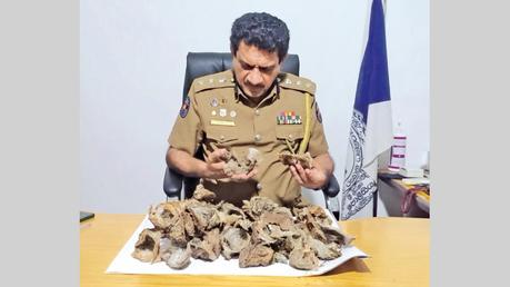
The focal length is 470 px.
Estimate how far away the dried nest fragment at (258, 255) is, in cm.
87.6
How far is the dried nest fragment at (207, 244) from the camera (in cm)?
90.0
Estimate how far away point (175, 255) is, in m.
0.88
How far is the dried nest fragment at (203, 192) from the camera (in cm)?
101.9
